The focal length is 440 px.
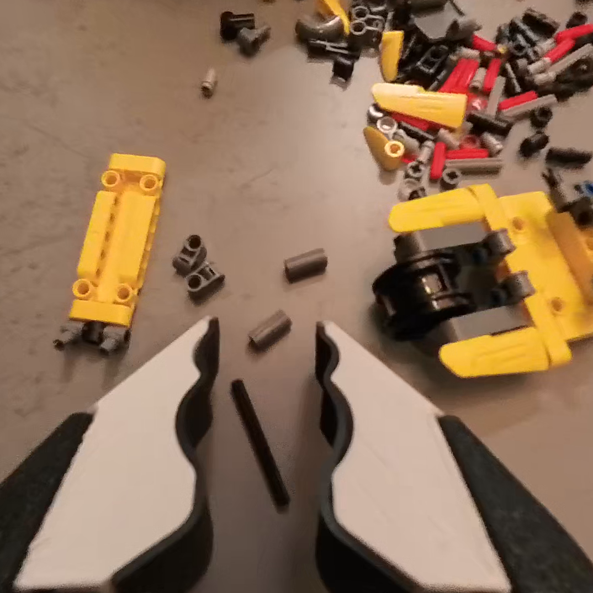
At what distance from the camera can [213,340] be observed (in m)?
0.13

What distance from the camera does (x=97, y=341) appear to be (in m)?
0.16

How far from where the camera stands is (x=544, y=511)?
71mm

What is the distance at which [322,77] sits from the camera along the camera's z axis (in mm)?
219

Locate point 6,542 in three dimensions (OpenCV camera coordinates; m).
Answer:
(-0.044, 0.038, 0.060)

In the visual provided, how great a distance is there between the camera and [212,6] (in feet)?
0.77

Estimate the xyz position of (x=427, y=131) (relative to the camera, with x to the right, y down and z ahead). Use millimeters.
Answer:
(54, -66, 205)

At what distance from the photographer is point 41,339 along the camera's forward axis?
0.17 meters

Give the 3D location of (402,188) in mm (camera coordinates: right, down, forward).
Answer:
(42, -41, 194)

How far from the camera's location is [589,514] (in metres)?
0.15

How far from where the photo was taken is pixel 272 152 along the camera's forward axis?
20.3cm

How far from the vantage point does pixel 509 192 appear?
0.642 feet
